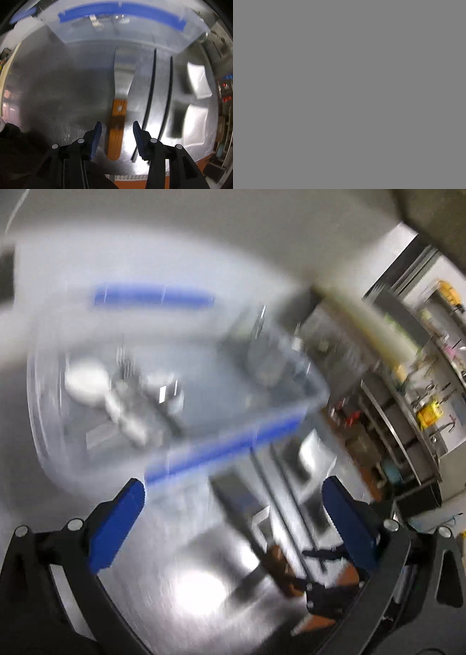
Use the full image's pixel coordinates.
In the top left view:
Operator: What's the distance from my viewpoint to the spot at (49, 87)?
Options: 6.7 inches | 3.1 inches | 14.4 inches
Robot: 6.7 inches
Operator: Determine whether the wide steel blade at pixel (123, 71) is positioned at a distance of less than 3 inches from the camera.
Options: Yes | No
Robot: No
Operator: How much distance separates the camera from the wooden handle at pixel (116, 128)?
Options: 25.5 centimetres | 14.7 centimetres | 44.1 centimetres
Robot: 14.7 centimetres
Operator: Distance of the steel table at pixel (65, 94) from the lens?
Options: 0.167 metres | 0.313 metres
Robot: 0.167 metres
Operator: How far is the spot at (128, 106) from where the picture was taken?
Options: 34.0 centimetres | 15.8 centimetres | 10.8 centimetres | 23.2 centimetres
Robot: 15.8 centimetres
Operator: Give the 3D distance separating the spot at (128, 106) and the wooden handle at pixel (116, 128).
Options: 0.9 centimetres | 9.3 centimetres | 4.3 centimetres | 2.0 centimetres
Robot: 4.3 centimetres
